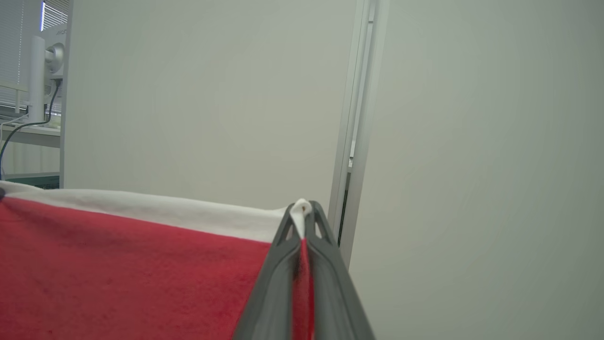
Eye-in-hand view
- What distance separates the upright metal frame post located at (365, 118) from the camera (m)?
- 0.597 meters
- Estimate the real-world distance between the spot at (342, 187) and the upright metal frame post located at (365, 118). Measure in m.
- 0.188 meters
- Depth of the spot at (357, 22) from the viewer (m)?
- 0.580 meters
- what depth is the spot at (452, 310) at
Measure in m.
- 0.561 meters
- Quick one: the spot at (76, 72) nearer the lens than the spot at (493, 175)? Write 1 for yes and 0 for no.
- 0
- Work out how far the spot at (342, 187) is from the camera's viewpoint. Measure in m.
- 0.624 meters
- How far is the spot at (163, 114) from where the picture was taken (m)?
- 0.714 meters
